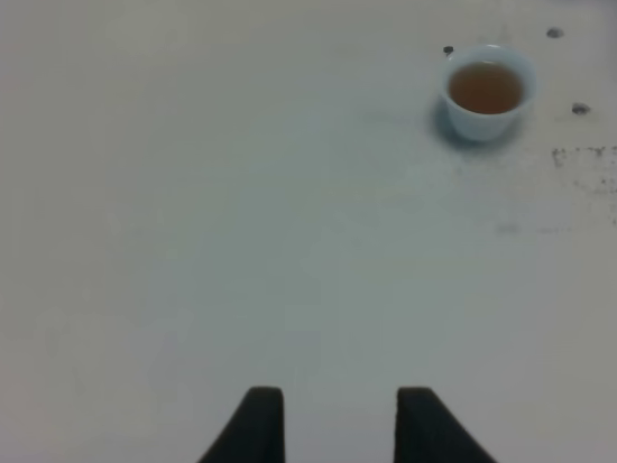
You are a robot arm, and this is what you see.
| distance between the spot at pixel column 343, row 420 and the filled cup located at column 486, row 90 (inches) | 8.5 |
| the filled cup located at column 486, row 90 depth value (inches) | 16.3 |
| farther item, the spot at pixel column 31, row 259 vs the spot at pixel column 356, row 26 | spot at pixel column 356, row 26 |
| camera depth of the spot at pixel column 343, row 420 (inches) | 13.2 |
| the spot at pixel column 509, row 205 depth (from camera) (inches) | 15.6 |
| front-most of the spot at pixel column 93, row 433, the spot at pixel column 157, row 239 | spot at pixel column 93, row 433 |
